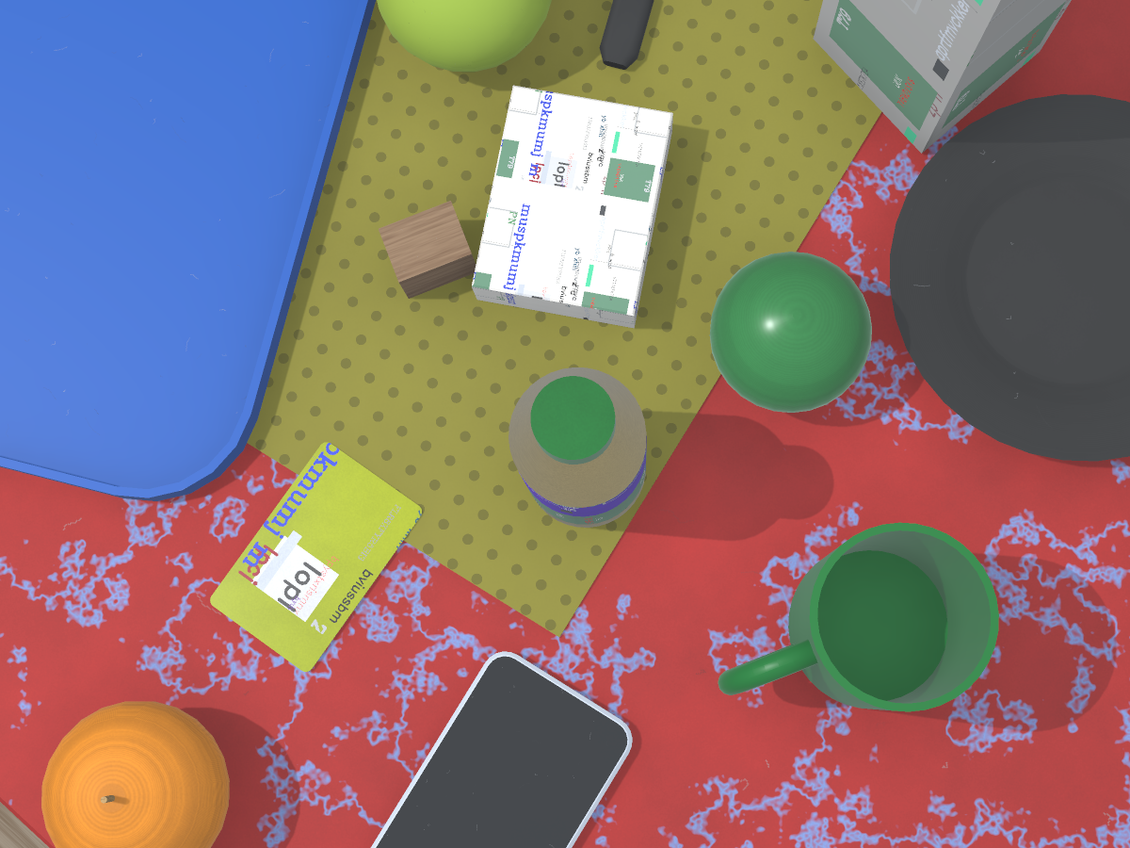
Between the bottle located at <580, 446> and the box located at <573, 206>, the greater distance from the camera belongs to the box.
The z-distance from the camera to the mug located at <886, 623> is 74.5 centimeters.
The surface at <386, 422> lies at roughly 77.0 centimeters from the camera.
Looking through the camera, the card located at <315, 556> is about 76.2 centimeters away.
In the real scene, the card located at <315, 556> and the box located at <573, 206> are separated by 18.6 centimeters, point to point.
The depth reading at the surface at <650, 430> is 76.4 centimeters.
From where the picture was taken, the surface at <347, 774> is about 75.0 centimeters away.
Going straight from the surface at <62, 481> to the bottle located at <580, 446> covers 26.1 centimeters.
